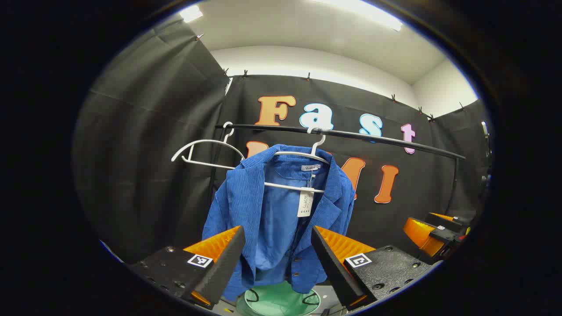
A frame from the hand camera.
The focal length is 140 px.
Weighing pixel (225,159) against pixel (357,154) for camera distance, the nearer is pixel (357,154).
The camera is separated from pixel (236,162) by 37.2 in.
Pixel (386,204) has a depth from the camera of 28.4 in.
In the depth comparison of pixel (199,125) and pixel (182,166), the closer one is pixel (182,166).
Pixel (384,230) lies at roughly 27.0 in from the camera.
